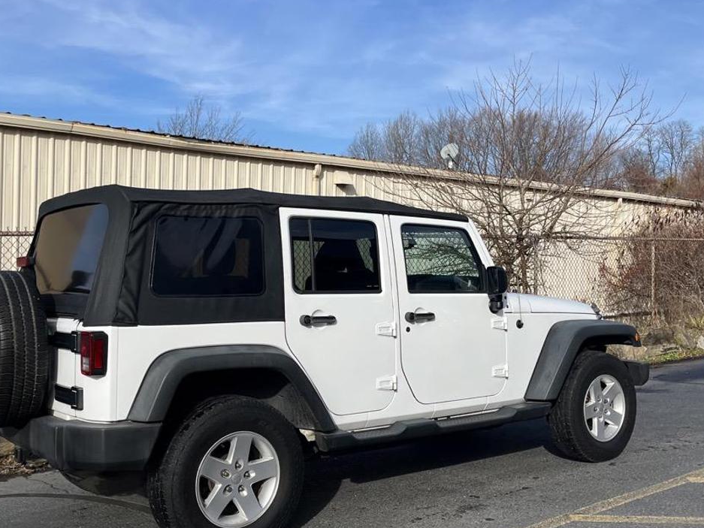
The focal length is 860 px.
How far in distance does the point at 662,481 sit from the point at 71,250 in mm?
4153

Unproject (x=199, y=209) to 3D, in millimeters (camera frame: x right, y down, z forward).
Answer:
(-850, -306, 4839)

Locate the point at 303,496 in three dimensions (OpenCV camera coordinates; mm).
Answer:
(-318, 1542, 5743)

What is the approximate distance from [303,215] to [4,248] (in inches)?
236

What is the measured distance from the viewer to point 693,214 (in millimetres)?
17927

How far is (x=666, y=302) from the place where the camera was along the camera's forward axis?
1564cm

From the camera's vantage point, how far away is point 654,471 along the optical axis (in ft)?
20.3

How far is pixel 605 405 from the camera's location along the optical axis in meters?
6.51

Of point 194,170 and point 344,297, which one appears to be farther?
point 194,170

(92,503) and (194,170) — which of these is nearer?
(92,503)

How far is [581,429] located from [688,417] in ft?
8.12

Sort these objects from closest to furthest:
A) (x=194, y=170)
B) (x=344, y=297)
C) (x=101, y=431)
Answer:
(x=101, y=431) → (x=344, y=297) → (x=194, y=170)

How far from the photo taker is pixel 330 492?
586cm

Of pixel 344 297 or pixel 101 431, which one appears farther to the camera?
pixel 344 297

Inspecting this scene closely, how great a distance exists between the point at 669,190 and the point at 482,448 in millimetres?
25833

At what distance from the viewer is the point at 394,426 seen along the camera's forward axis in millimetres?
5357

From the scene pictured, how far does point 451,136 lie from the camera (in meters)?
13.1

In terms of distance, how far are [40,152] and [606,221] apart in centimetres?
1079

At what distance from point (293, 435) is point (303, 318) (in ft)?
2.20

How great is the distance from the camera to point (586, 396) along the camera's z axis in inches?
251

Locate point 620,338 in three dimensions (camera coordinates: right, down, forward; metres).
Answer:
(2.07, 0.57, 6.62)

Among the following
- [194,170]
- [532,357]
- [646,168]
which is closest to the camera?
[532,357]

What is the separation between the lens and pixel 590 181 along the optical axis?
13.4 meters
